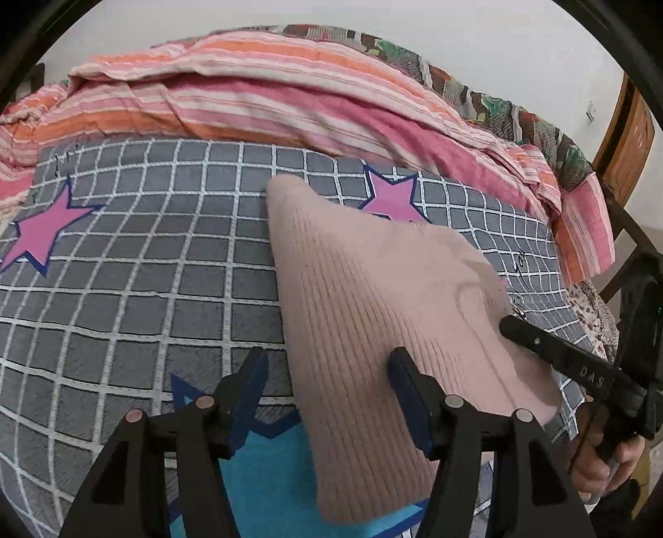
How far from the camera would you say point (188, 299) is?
0.551 ft

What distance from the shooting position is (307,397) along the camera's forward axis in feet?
0.403

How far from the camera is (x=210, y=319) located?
163mm

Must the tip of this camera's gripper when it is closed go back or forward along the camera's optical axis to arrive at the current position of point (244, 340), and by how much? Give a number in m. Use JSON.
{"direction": "forward", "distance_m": 0.030}

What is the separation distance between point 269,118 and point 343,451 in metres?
0.363

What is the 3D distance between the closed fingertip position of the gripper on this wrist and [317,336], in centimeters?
1.1

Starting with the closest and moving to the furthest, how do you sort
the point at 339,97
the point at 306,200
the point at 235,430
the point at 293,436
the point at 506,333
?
the point at 235,430 → the point at 293,436 → the point at 506,333 → the point at 306,200 → the point at 339,97

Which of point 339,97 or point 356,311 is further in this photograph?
point 339,97

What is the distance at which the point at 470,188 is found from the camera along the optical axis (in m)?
0.357

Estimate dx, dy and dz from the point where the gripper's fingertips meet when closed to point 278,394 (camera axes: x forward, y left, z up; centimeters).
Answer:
(1.1, 3.0, -2.9)

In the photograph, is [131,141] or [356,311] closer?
[356,311]

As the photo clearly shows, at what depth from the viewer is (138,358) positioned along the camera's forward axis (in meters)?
0.124

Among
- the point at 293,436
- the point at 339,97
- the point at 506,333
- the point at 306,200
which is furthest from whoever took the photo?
the point at 339,97

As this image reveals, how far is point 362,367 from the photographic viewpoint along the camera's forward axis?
121 millimetres

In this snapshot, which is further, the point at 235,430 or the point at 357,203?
the point at 357,203

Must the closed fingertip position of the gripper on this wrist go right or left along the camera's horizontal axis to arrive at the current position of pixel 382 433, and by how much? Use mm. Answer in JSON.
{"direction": "right", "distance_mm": 25}

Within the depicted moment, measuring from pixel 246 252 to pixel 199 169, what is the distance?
5.63 inches

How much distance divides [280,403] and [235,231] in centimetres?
17.2

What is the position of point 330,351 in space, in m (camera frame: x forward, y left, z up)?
(0.129, -0.001, -0.033)

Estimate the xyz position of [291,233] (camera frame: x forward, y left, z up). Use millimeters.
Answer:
(187, 28, 41)

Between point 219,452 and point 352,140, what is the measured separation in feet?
1.224

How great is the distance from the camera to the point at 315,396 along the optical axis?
119mm

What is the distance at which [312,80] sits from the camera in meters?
0.255

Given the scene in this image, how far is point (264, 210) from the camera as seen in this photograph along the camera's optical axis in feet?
0.893

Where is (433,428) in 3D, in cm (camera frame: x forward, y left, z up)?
(6.7, -3.4, -4.5)

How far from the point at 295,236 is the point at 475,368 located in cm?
15.3

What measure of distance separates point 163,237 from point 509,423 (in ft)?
0.916
